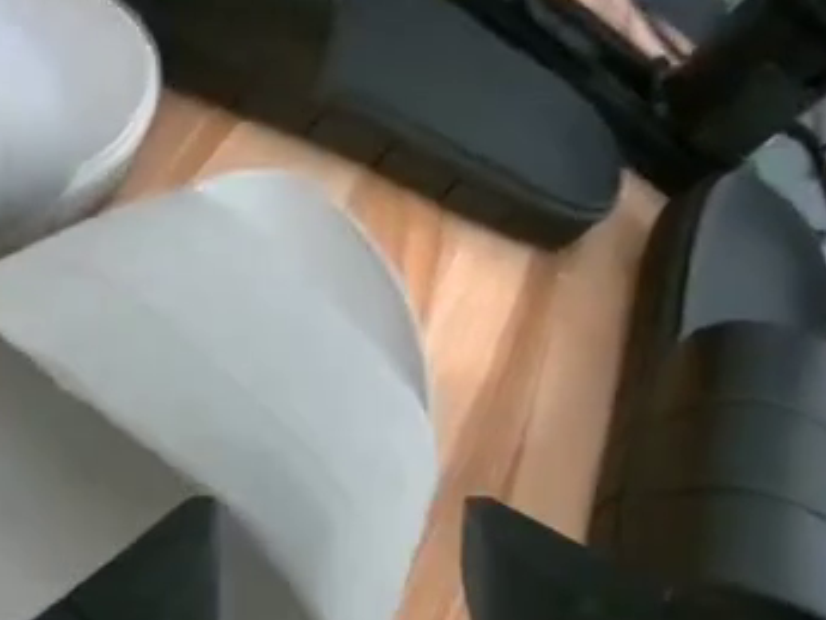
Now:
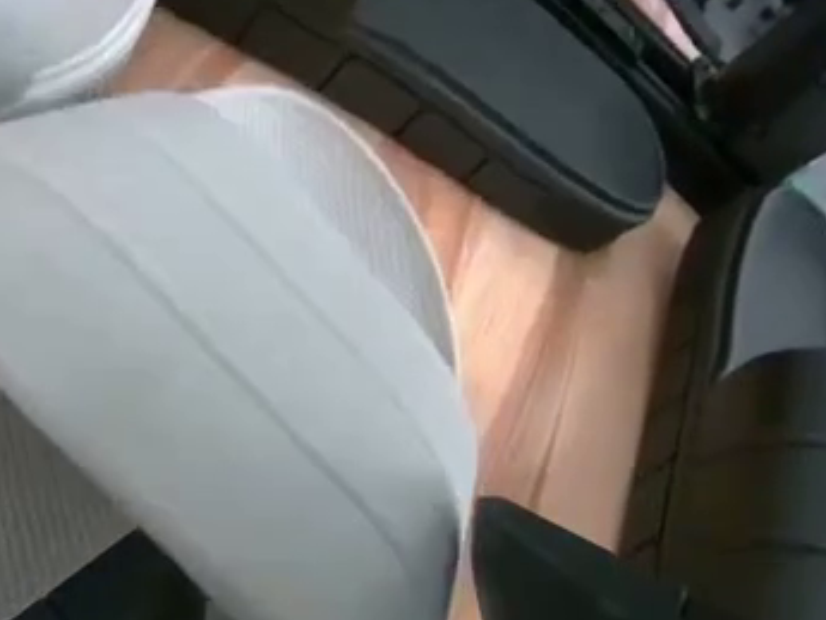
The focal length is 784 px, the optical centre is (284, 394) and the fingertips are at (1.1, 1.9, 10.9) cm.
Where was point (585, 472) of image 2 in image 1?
[559, 445]
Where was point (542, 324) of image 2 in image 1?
[516, 319]
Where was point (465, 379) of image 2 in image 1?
[441, 383]
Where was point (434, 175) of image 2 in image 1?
[411, 198]
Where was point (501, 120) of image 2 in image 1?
[464, 150]
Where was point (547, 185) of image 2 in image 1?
[512, 198]
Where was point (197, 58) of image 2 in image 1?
[197, 127]
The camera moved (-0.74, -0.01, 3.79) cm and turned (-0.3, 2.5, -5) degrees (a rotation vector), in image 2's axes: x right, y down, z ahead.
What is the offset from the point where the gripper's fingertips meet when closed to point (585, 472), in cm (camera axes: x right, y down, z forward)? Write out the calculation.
Same point in image 1: (559, 445)
Lens distortion: small
Without the rotation = (559, 445) rotated by (0.3, -2.5, 5) degrees = (516, 462)
Disparity in x = 516 - 585 = -69 px
Pixels from centre = 516 - 284 = 232 px
Depth = (focal length * move right - pixels from centre * move ahead) / disparity = (784 * (-0.74) - 232 * 3.79) / (-69) = (-580.16 - 879.28) / (-69) = -1459.44 / (-69) = 21.2 cm
Right of the camera = (x - centre x) * depth / focal length = (585 - 284) * 21.2 / 784 = 8.1 cm
Down from the camera = (y - centre y) * depth / focal length = (472 - 394) * 21.2 / 784 = 2.1 cm
Offset = (right, down, depth) - fingertips = (8.1, 2.1, 21.2) - (1.1, 1.9, 10.9) = (7.0, 0.2, 10.3) cm
Would closing now pinch that exact spot? no
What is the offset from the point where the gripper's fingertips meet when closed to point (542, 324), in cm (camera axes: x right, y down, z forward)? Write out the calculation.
Same point in image 1: (516, 319)
Lens distortion: small
Without the rotation = (516, 319) rotated by (0.3, -2.5, 5) degrees = (485, 335)
Disparity in x = 485 - 542 = -57 px
Pixels from centre = 485 - 284 = 201 px
Depth = (focal length * move right - pixels from centre * move ahead) / disparity = (784 * (-0.74) - 201 * 3.79) / (-57) = (-580.16 - 761.79) / (-57) = -1341.95 / (-57) = 23.5 cm
Right of the camera = (x - centre x) * depth / focal length = (542 - 284) * 23.5 / 784 = 7.7 cm
Down from the camera = (y - centre y) * depth / focal length = (324 - 394) * 23.5 / 784 = -2.1 cm
Offset = (right, down, depth) - fingertips = (7.7, -2.1, 23.5) - (1.1, 1.9, 10.9) = (6.6, -4.0, 12.6) cm
Would closing now pinch that exact spot? no
